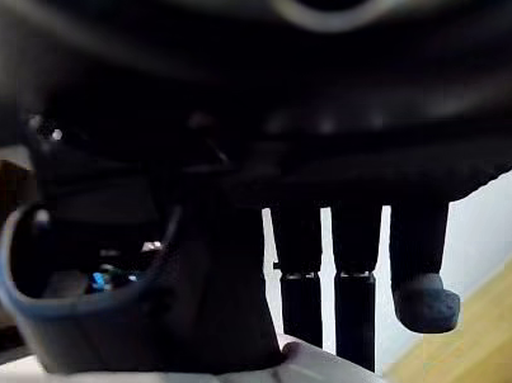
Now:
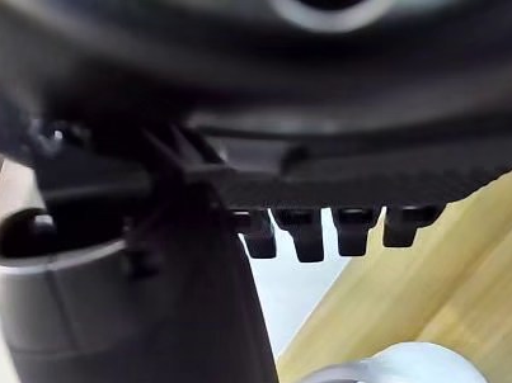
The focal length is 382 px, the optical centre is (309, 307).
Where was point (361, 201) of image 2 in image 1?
on the gripper
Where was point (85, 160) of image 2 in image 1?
on the gripper
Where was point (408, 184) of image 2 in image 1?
on the gripper
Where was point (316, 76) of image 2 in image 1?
on the gripper
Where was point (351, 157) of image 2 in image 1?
on the gripper
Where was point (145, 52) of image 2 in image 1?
on the gripper
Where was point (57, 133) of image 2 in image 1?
on the gripper
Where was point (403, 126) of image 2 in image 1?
on the gripper
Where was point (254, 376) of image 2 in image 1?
on the gripper
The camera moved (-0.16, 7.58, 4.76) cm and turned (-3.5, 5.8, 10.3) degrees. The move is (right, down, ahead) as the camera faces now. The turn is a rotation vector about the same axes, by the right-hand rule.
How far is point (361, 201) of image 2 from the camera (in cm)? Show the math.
In image 1: it moves with the camera, so can't triangulate
Estimated depth ~ 7.0 cm
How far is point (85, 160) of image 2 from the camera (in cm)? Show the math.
In image 1: it moves with the camera, so can't triangulate
Estimated depth ~ 4.8 cm
